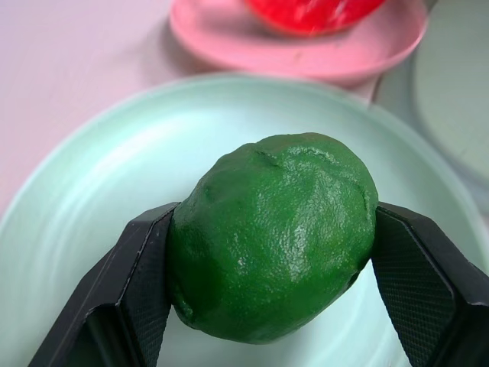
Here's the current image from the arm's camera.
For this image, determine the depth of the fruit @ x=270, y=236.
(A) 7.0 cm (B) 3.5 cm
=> A
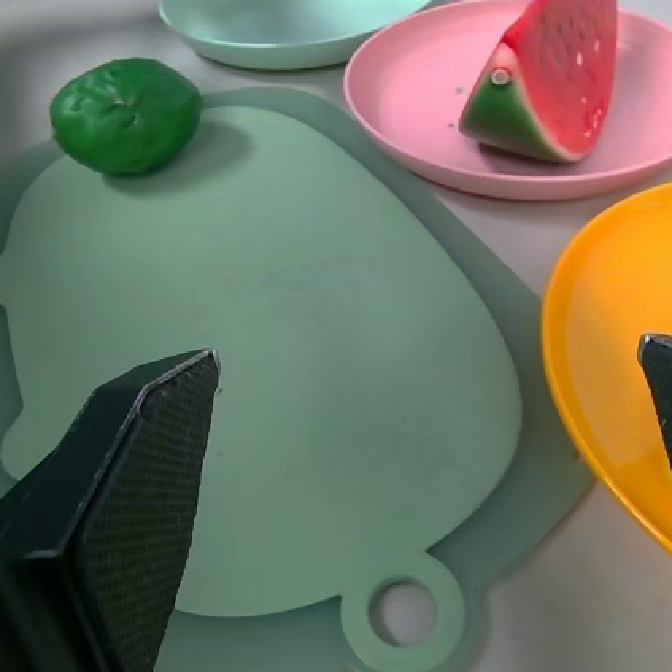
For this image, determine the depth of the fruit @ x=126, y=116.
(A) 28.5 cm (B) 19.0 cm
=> A
